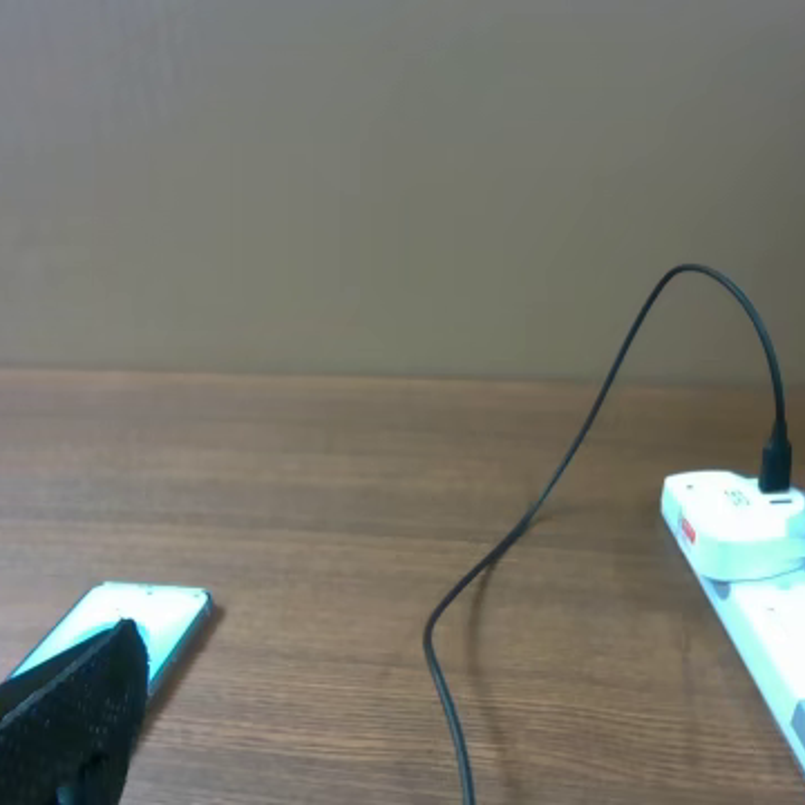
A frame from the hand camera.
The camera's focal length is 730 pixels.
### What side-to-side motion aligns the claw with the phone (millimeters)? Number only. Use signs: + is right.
-165

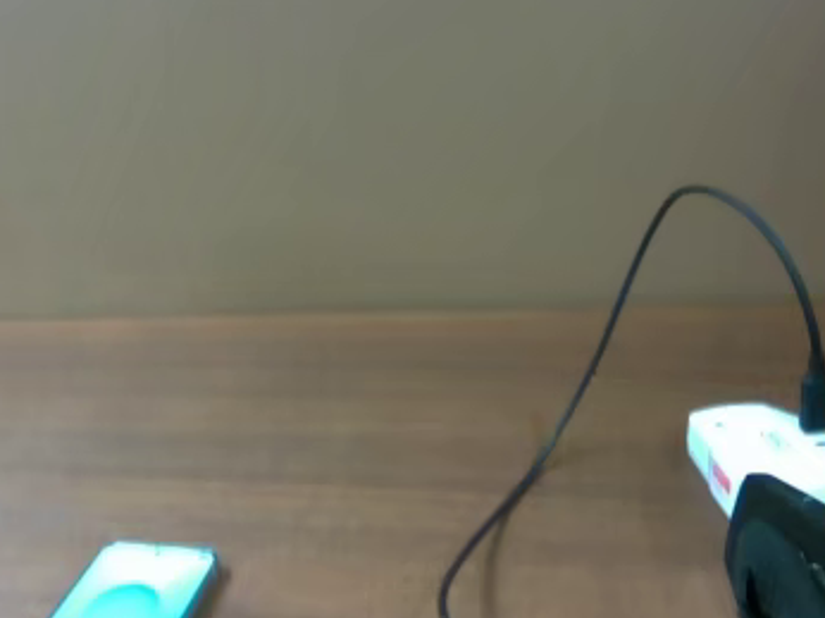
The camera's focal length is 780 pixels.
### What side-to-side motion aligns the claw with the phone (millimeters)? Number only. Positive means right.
-109

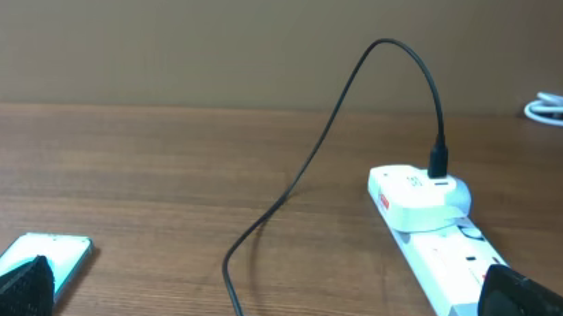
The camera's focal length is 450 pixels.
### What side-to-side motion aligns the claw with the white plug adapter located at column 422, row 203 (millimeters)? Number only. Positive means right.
119

